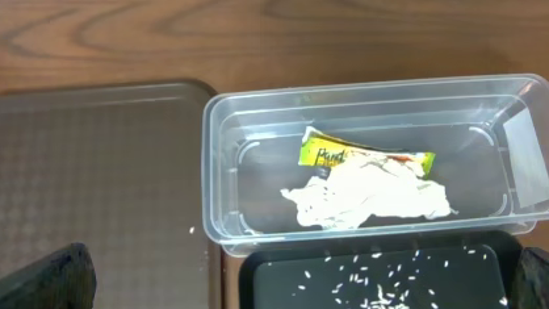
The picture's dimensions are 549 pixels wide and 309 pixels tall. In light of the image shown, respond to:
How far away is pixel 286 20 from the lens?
0.527m

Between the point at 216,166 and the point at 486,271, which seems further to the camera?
the point at 486,271

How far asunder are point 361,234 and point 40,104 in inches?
15.54

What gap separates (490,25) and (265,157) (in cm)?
32.6

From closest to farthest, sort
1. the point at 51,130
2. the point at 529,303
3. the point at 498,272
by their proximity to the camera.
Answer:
the point at 529,303
the point at 498,272
the point at 51,130

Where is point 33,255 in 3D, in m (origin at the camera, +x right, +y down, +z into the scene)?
(-0.248, 0.104, 0.459)

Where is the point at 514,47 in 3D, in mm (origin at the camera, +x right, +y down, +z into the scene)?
(295, -130, 499)

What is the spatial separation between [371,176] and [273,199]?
10.4 centimetres

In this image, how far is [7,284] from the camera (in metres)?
0.076

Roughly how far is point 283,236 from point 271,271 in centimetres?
8.5

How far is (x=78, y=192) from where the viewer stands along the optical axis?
0.475 metres

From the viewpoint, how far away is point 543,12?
51.1 cm

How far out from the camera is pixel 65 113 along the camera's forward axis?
504mm

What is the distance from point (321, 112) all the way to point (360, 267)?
161 millimetres

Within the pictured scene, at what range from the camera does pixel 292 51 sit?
0.514m

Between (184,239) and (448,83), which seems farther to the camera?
(184,239)

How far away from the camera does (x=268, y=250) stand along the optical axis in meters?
0.437

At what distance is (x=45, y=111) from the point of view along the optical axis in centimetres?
50.7

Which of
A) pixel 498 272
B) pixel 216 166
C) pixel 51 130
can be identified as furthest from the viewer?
pixel 51 130

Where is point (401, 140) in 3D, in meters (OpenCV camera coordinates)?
(0.141, -0.016, 0.467)

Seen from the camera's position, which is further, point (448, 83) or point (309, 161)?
point (309, 161)

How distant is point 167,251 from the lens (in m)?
0.451

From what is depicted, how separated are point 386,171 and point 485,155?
0.401 ft
